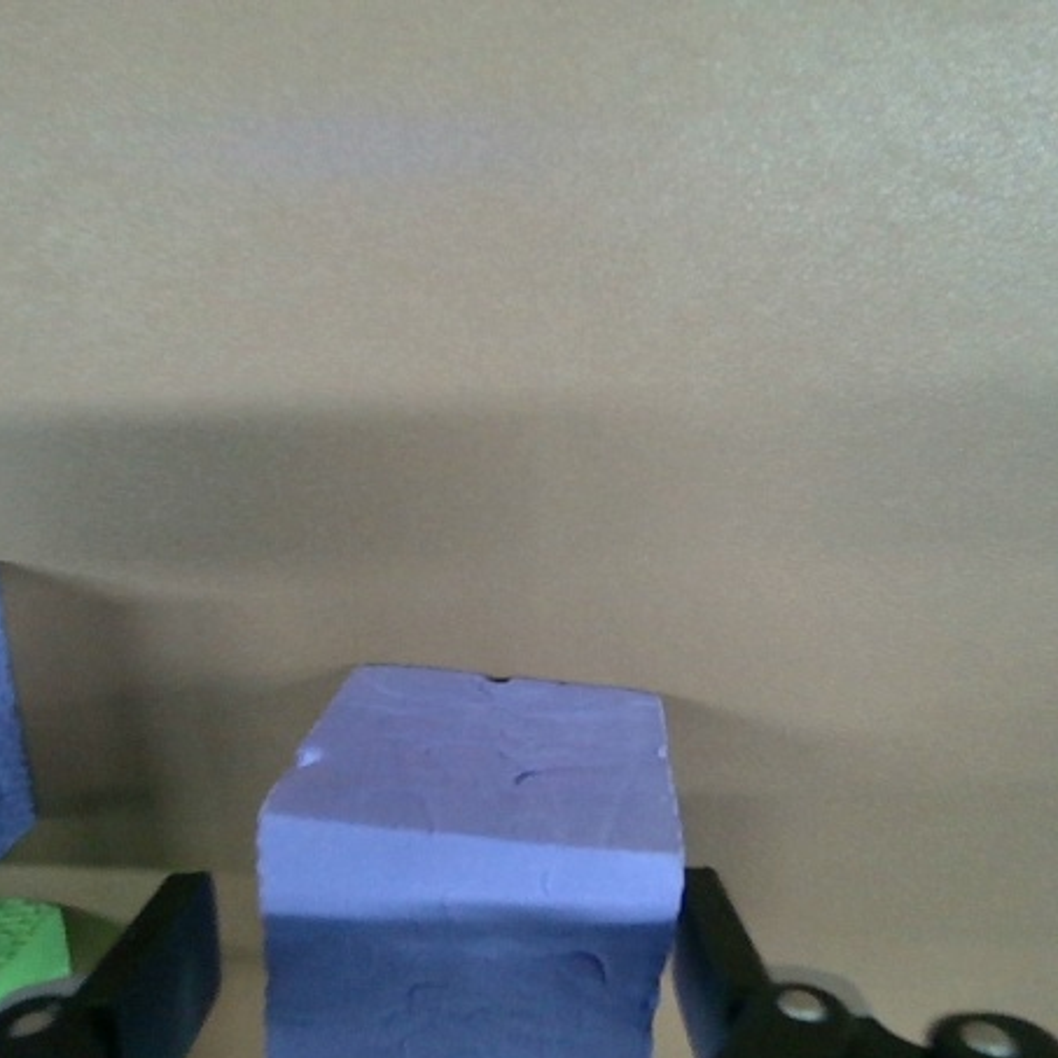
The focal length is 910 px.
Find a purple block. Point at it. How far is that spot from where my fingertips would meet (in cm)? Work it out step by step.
Where the fingertips would meet: at (445, 893), depth ~ 16.4 cm
Purple block: at (470, 834), depth ~ 12.5 cm
Forward = object depth - fingertip depth = 12.5 - 16.4 = -3.9 cm
Right of the fingertips ~ 0.6 cm
Down from the fingertips ~ -2.2 cm
Straight-line distance = sqrt(forward**2 + right**2 + down**2) = sqrt((-3.9)**2 + 0.6**2 + (-2.2)**2) = 4.5 cm
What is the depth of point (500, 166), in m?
0.155
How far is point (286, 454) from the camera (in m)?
0.171
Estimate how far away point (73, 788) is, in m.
0.195
